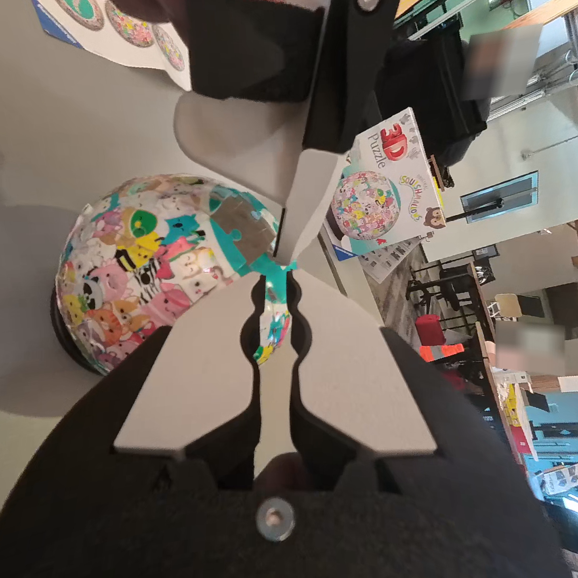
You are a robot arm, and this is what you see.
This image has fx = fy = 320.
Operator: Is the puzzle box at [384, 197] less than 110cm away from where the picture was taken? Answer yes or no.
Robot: yes
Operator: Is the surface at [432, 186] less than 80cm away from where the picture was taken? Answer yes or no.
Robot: yes
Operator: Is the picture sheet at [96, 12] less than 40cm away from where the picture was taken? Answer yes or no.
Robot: yes
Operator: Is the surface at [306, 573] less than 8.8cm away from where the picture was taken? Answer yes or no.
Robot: yes
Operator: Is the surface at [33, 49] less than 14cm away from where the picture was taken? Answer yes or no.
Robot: no
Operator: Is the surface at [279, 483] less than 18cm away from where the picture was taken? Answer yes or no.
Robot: yes
